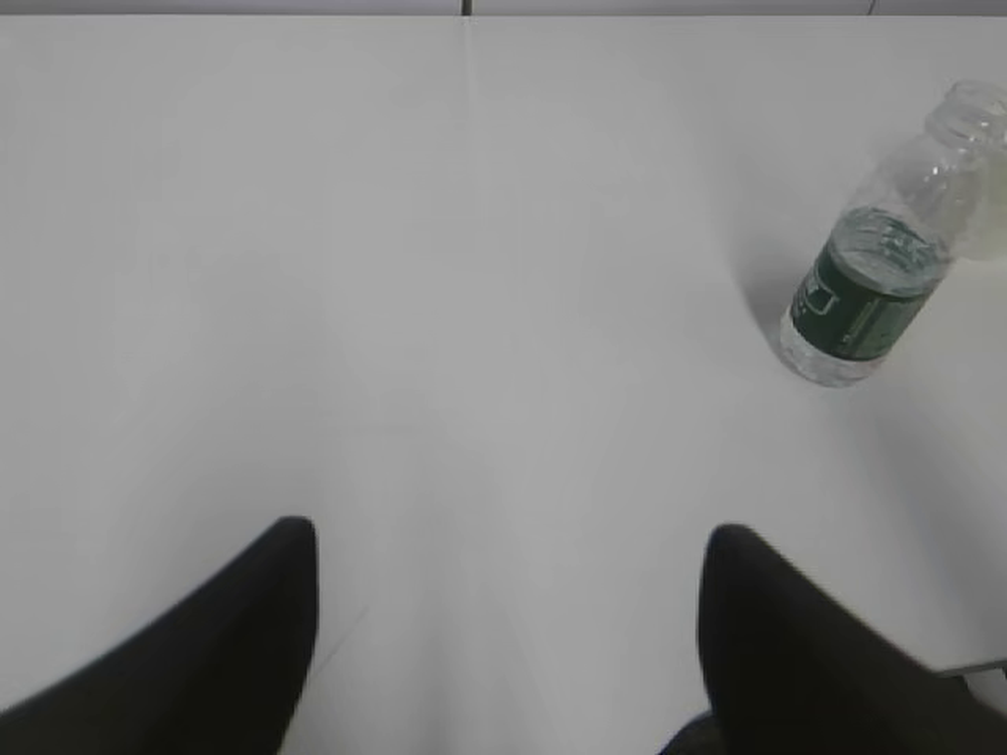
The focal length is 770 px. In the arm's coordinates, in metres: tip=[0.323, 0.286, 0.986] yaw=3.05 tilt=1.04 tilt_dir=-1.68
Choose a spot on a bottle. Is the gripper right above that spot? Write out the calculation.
Bottle: pixel (874, 276)
Spot straight below the gripper: below the picture
Offset right in the picture ≈ 0.181 m
Offset up in the picture ≈ 0.219 m
Picture right, in the arm's axes = (cos(yaw), sin(yaw)) = (cos(3.05), sin(3.05)) = (-0.996, 0.091)
Picture up, in the arm's axes = (-sin(yaw), cos(yaw)) = (-0.091, -0.996)
Move = offset right × picture right + offset up × picture up = 0.181 × (-0.996, 0.091) + 0.219 × (-0.091, -0.996) = (-0.200, -0.202) m
Target = tip + move = (0.323, 0.286) + (-0.200, -0.202) = (0.123, 0.084) m
Distance to move = √((-0.200)² + (-0.202)²) = 0.284 m
Lined up (within 0.02 m)? 0.284 ≥ 0.02, so no
